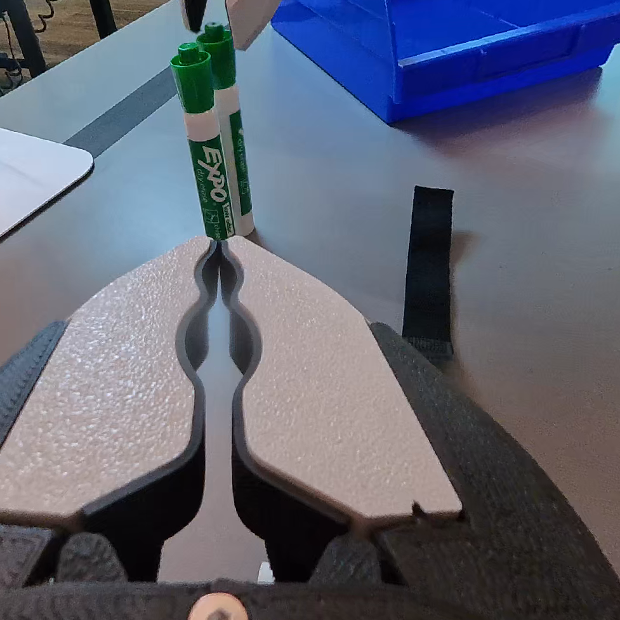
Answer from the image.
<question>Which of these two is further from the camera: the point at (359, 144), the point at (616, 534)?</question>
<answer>The point at (359, 144)</answer>
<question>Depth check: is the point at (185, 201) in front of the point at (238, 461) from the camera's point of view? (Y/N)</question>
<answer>N</answer>
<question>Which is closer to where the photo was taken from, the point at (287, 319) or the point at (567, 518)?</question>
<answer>The point at (567, 518)</answer>
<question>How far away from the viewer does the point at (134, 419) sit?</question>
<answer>74 mm</answer>
